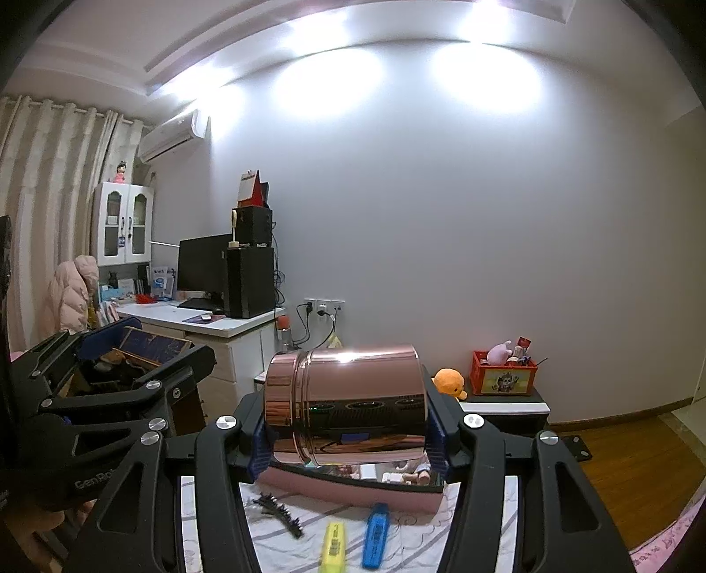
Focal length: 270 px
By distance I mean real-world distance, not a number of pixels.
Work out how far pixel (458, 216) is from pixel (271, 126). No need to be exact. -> 4 ft
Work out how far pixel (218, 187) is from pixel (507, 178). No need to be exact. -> 6 ft
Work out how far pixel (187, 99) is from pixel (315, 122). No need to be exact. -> 5 ft
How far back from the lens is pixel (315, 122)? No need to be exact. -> 5 ft
